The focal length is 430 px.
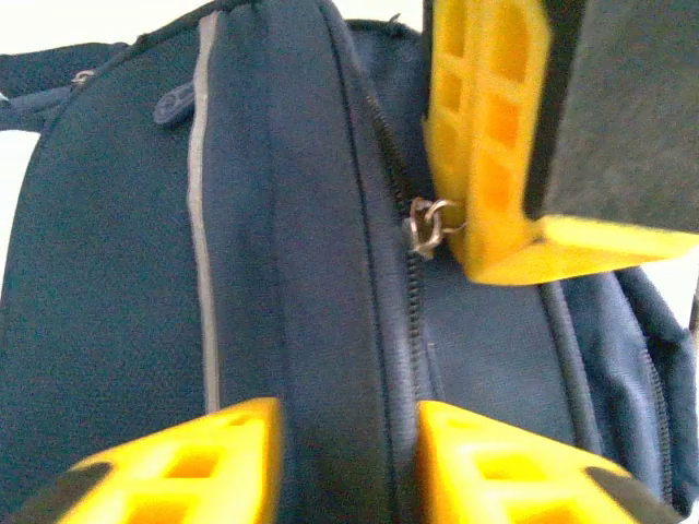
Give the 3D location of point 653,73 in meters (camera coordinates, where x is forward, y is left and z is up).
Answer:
(0.048, -0.035, 0.022)

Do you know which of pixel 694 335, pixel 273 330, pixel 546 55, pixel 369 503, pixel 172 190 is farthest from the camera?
pixel 694 335

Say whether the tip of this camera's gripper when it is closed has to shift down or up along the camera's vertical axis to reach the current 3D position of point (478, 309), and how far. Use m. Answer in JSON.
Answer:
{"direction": "up", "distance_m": 0.023}

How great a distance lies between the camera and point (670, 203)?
0.059 meters

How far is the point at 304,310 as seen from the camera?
0.098 m

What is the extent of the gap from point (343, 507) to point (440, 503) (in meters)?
0.023

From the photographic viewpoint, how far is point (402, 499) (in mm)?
78

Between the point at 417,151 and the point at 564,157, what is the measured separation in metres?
0.066

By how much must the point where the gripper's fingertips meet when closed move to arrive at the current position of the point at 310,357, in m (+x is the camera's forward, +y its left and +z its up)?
(0.001, 0.008, 0.014)

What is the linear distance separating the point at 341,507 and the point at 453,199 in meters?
0.069

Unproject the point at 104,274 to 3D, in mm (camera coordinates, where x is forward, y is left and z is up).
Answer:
(144, 80, -3)

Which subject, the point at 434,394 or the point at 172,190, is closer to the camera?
the point at 434,394

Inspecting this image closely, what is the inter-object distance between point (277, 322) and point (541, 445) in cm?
6.0

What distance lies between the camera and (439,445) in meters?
0.074

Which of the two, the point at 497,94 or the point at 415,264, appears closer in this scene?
the point at 497,94

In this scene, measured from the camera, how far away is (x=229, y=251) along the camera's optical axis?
115 mm

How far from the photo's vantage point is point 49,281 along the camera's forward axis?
154 mm

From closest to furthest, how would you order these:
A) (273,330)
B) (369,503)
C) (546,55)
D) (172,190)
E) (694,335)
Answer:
(546,55), (369,503), (273,330), (172,190), (694,335)

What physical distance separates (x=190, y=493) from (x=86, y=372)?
100 millimetres

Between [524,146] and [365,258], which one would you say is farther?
[365,258]

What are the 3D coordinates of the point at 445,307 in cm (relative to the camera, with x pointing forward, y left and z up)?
(10.9, -2.6, -1.1)

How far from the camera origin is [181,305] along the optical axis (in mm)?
127

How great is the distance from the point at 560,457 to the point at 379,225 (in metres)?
0.052

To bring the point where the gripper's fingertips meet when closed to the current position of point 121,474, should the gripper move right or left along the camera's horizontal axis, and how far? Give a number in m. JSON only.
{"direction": "left", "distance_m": 0.033}

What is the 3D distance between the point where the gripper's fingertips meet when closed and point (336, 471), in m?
0.011

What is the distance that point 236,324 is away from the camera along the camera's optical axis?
111mm

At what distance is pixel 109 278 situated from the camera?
0.142 meters
